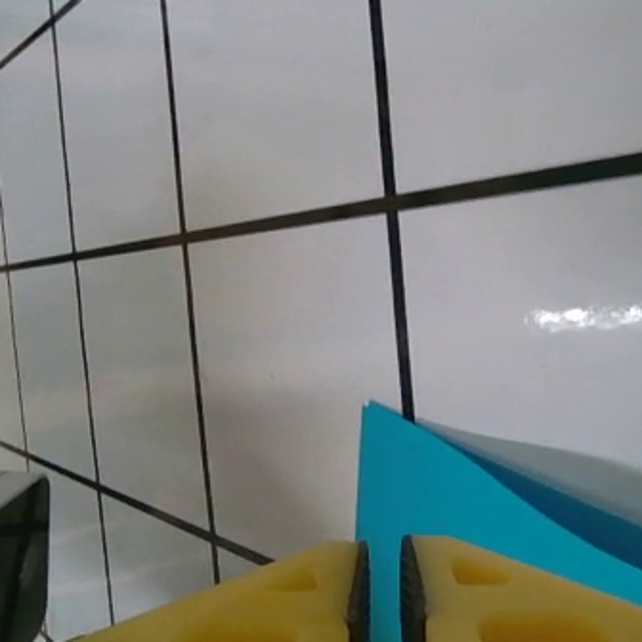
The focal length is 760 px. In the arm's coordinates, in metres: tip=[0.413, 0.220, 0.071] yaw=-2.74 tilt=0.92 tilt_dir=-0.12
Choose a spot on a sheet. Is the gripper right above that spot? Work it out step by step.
Sheet: at (524, 530)
Where the gripper would land: (638, 479)
Offset right in the picture ~ -0.024 m
Offset up in the picture ~ -0.015 m
Picture right, in the arm's axes = (cos(yaw), sin(yaw)) = (cos(-2.74), sin(-2.74)) = (-0.920, -0.391)
Picture up, in the arm's axes = (-sin(yaw), cos(yaw)) = (0.391, -0.920)
Move = offset right * picture right + offset up * picture up = -0.024 * (-0.920, -0.391) + (-0.015) * (0.391, -0.920) = (0.016, 0.023) m
Target = tip + move = (0.413, 0.220) + (0.016, 0.023) = (0.429, 0.243) m
Length of the move = sqrt(0.016**2 + 0.023**2) = 0.028 m
Lined up (within 0.02 m)? 0.028 >= 0.02, so no
